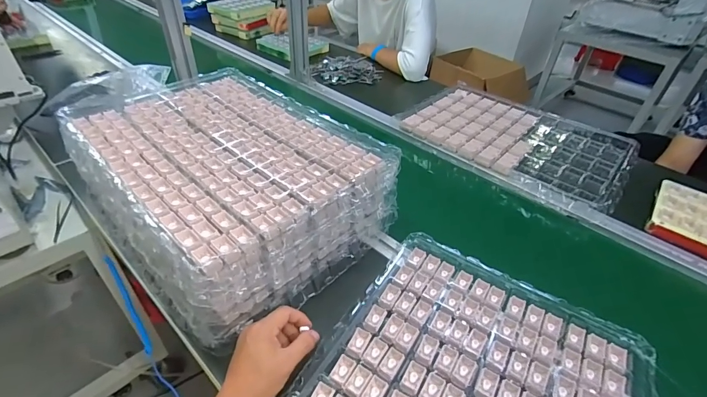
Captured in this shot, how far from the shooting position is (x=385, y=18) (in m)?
1.351

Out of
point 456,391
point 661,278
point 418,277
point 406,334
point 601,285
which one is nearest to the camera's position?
point 456,391

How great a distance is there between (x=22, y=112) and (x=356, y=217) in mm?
919

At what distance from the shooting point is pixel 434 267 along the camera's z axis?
577mm

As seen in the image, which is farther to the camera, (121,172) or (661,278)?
(661,278)

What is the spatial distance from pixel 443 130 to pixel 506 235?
286 millimetres

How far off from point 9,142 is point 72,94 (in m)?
0.188

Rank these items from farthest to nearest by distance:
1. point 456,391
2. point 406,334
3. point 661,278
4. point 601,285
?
point 601,285
point 661,278
point 406,334
point 456,391

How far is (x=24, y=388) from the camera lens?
1164 millimetres

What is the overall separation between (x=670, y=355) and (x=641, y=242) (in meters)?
0.311

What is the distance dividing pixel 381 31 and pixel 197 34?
71.1 cm

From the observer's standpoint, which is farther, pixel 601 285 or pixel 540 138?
pixel 540 138

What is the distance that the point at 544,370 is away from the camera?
46.0 centimetres

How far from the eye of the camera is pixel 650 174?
80.7 centimetres

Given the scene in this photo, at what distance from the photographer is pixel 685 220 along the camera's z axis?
0.674 m

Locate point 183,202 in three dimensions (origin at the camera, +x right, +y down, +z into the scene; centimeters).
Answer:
(-23.0, 0.5, 49.7)

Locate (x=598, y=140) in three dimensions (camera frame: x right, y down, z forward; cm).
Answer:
(60.8, -14.5, 91.2)

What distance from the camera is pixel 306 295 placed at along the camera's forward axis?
1.716 ft

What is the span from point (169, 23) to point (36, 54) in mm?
770

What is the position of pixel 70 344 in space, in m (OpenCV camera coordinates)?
(-0.964, 0.498, 1.255)

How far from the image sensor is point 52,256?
718 mm

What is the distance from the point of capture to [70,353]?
124.0cm

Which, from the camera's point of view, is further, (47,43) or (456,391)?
(47,43)
